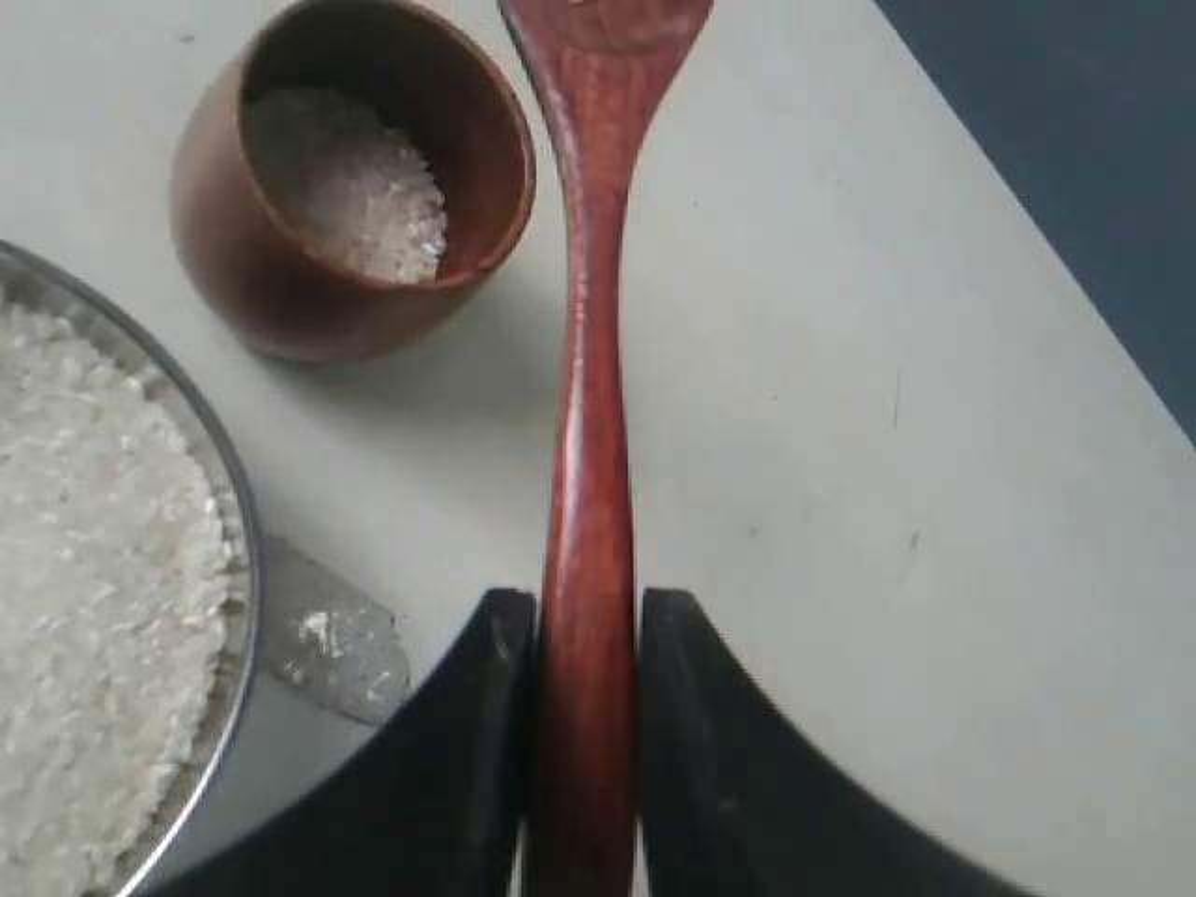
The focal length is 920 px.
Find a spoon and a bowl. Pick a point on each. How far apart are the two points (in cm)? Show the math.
Spoon: pixel (604, 60), depth ≈ 13.6 cm
Bowl: pixel (296, 303), depth ≈ 19.8 cm
Difference in the image plane ≈ 7.2 cm
Depth difference = 19.8 - 13.6 = 6.2 cm
Straight-line distance = √(difference in the image plane² + depth difference²) = √(7.2² + 6.2²) = 9.5 cm
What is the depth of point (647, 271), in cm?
32.2
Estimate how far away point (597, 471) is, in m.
0.112
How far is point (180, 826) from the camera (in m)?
0.167
